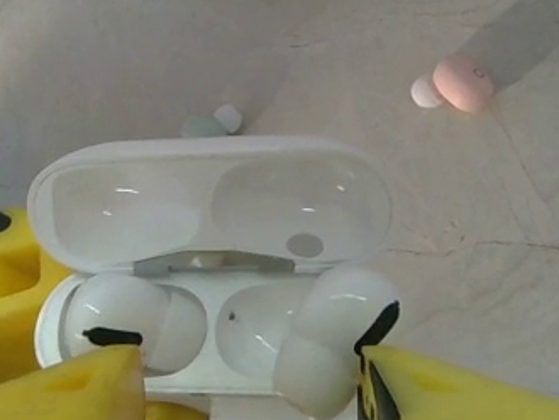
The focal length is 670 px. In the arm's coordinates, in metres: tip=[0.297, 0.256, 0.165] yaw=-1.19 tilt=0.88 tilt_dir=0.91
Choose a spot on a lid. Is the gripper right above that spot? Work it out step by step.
Lid: at (210, 200)
Spot straight below the gripper: (273, 376)
Offset right in the picture ≈ -0.009 m
Offset up in the picture ≈ 0.027 m
Picture right, in the arm's axes = (cos(yaw), sin(yaw)) = (cos(-1.19), sin(-1.19)) = (0.372, -0.928)
Picture up, in the arm's axes = (-sin(yaw), cos(yaw)) = (0.928, 0.372)
Move = offset right × picture right + offset up × picture up = -0.009 × (0.372, -0.928) + 0.027 × (0.928, 0.372) = (0.022, 0.018) m
Goal = tip + move = (0.297, 0.256) + (0.022, 0.018) = (0.319, 0.274) m
Distance to move = √(0.022² + 0.018²) = 0.028 m
Lined up (within 0.02 m)? 0.028 ≥ 0.02, so no
